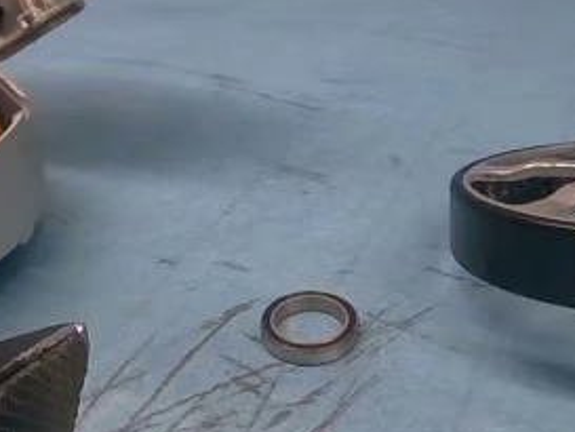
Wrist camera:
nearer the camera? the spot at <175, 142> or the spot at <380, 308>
The spot at <380, 308>.
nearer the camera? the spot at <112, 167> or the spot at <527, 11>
The spot at <112, 167>.
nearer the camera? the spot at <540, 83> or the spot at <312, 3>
The spot at <540, 83>.
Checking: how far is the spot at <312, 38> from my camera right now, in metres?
0.324 meters.
